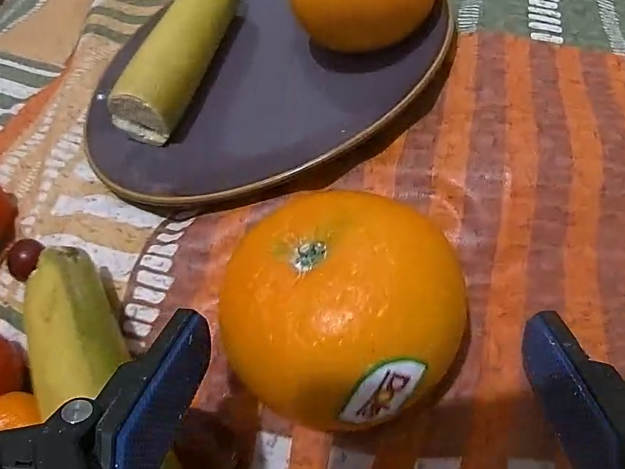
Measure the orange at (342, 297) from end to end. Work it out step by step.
Real span ≈ 5.7 cm
Opposite edges: (342, 191), (342, 430)
Apparent span = 430 - 191 = 239 px
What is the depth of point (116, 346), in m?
0.120
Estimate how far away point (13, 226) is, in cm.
19.1
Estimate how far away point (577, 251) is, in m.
0.137
